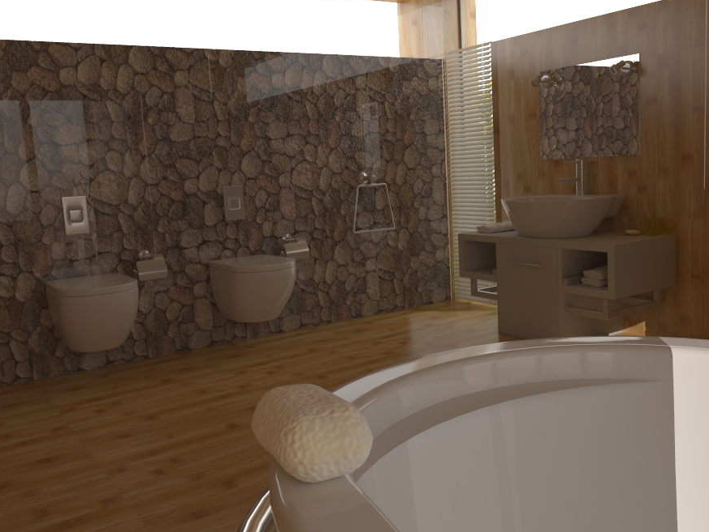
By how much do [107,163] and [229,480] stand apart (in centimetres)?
211

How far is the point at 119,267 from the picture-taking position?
3919 millimetres

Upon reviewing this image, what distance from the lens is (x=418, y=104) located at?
4.90 meters

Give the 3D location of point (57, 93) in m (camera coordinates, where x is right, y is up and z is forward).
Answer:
(-1.51, 0.87, 3.68)

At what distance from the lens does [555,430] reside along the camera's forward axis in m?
1.19

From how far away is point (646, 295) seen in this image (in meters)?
3.86

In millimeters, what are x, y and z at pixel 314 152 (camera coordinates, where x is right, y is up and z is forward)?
(-250, 709, 4500)

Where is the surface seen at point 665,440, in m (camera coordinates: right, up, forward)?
(0.51, -0.29, 1.16)

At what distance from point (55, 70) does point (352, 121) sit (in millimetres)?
1783

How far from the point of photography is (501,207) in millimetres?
4710

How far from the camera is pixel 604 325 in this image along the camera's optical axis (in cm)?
392

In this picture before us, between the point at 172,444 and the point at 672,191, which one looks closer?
the point at 172,444

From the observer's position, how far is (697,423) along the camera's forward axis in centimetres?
114

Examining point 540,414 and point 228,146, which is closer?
point 540,414

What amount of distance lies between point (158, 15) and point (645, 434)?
354 centimetres

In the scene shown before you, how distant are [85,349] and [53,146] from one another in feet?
3.43

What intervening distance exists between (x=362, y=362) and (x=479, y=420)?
2.59 m

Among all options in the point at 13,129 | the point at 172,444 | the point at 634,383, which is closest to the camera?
the point at 634,383

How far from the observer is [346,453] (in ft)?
2.36

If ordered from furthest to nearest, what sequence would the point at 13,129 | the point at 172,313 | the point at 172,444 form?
the point at 172,313 > the point at 13,129 > the point at 172,444

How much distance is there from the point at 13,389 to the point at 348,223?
7.10 feet

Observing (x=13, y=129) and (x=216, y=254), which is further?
(x=216, y=254)

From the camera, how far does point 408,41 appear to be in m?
4.81
